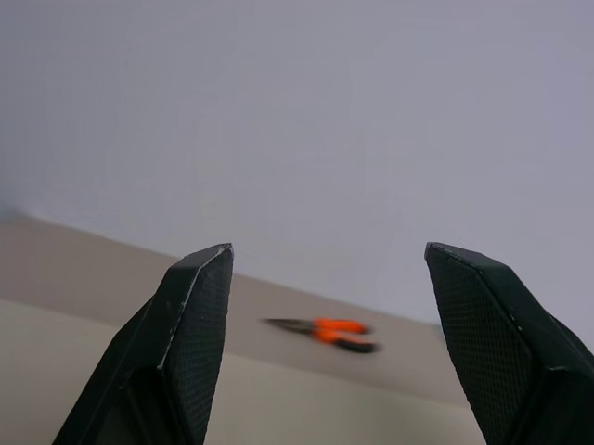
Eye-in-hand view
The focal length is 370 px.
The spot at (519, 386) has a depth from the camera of 6 cm.
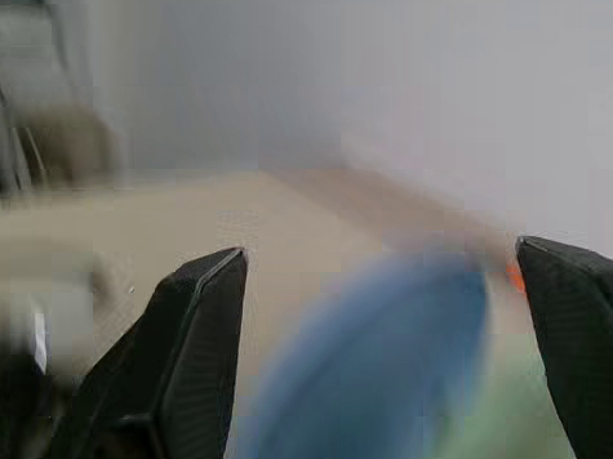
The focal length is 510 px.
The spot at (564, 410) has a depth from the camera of 8 cm.
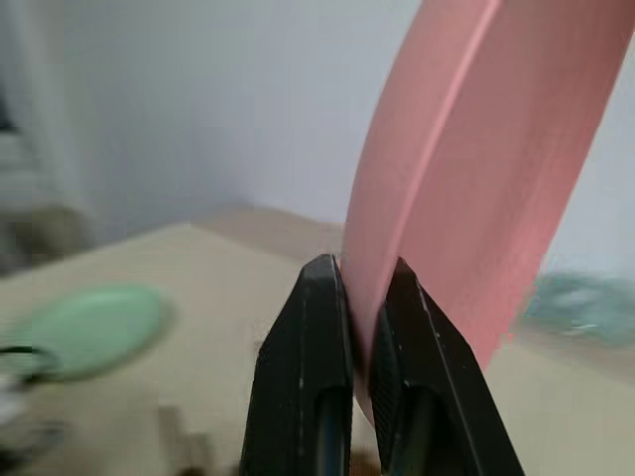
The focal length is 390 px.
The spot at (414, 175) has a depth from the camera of 6 cm.
